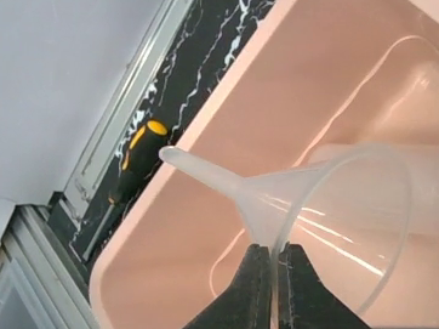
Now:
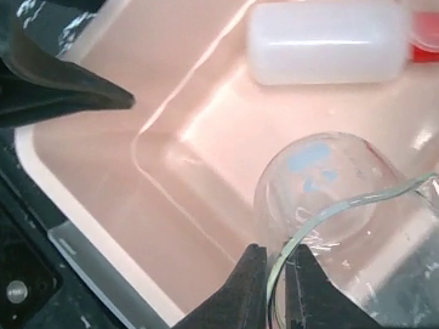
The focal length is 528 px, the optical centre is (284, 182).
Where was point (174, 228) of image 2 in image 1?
out of view
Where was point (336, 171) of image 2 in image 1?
out of view
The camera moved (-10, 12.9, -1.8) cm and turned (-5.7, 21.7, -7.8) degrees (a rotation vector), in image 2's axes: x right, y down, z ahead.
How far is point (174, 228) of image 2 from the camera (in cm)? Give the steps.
Same point in image 1: out of view, so can't triangulate
Depth by eye ≈ 35.7 cm
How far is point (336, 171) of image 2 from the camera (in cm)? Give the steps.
Same point in image 1: out of view, so can't triangulate
Depth by eye ≈ 20.1 cm
